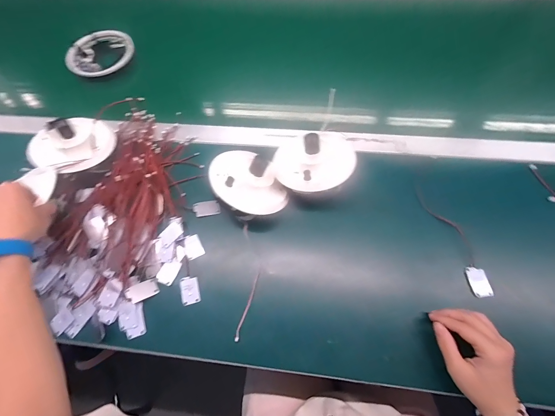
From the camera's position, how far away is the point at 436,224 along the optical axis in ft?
1.447

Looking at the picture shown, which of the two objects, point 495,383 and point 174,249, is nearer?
point 495,383

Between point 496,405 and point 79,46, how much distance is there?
0.929 metres

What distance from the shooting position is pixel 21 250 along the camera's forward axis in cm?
30.6

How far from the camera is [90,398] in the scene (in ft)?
2.689

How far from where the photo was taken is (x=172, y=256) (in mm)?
442

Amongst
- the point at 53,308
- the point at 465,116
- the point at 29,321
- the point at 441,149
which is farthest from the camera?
the point at 465,116

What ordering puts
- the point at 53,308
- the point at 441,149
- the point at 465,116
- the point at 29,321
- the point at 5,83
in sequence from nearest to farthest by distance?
the point at 29,321 → the point at 53,308 → the point at 441,149 → the point at 5,83 → the point at 465,116

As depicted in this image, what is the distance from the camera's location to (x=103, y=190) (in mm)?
479

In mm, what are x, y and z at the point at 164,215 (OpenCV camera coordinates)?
(-182, 11, 459)

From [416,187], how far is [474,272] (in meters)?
0.147

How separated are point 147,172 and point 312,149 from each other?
0.910ft

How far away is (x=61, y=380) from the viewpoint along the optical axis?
11.27 inches

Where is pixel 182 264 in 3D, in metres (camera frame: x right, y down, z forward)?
(-0.147, 0.087, 0.440)

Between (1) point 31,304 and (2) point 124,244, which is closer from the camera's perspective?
(1) point 31,304

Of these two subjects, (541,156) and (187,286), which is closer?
(187,286)

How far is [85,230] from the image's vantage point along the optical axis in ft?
1.474

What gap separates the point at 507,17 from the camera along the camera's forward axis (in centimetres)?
88.9

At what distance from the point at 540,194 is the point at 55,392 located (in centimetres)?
67.6

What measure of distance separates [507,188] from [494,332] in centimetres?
24.6

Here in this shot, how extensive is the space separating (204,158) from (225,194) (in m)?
0.138

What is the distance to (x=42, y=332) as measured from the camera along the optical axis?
28.8cm

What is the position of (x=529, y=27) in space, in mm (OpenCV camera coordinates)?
(759, -544, 858)
